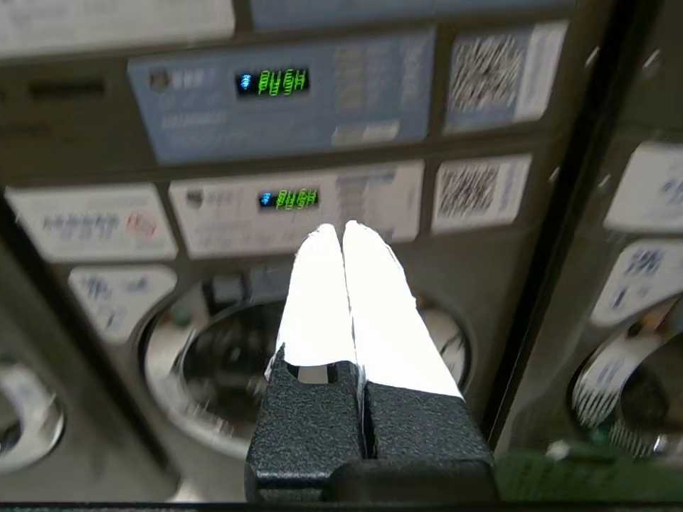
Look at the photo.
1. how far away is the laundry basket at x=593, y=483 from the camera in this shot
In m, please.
0.970 m
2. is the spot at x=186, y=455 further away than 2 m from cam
no
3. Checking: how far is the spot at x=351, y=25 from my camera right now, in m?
0.403 m
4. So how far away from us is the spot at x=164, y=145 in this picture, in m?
0.464 m
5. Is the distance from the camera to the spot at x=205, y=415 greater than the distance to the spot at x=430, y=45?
yes
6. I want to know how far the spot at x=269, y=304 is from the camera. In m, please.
0.652 m
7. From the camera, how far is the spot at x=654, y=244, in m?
0.580 m
